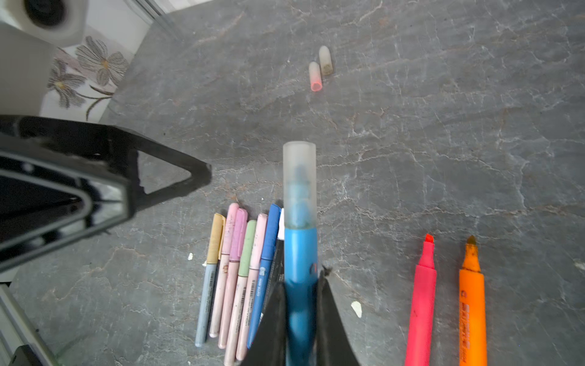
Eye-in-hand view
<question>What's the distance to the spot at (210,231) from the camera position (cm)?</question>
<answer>27.9 cm</answer>
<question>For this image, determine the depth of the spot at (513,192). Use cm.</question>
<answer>17.3 cm</answer>
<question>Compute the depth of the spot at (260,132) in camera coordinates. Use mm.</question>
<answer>301 mm</answer>
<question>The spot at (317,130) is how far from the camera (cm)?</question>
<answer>26.5 cm</answer>
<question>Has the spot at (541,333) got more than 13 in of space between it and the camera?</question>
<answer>No</answer>
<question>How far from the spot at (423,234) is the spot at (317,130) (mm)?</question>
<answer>157 mm</answer>
